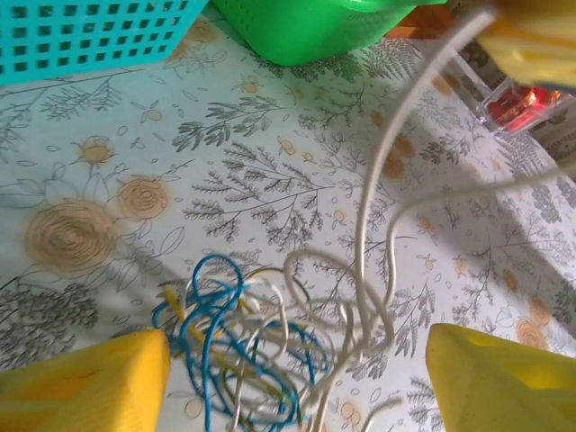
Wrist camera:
**Question:** Is 20 cm more than the distance from the fingertips to the green basket at pixel (x=291, y=31)?
**Answer:** No.

**Question:** Give me the depth of the teal basket at pixel (x=50, y=38). No need to be exact.
**Answer:** Around 17 cm.

**Question:** Tell me the horizontal and vertical moves to align the end effector with the teal basket at pixel (x=50, y=38). No need to be exact.
**Answer:** Left: 12 cm, then up: 8 cm.

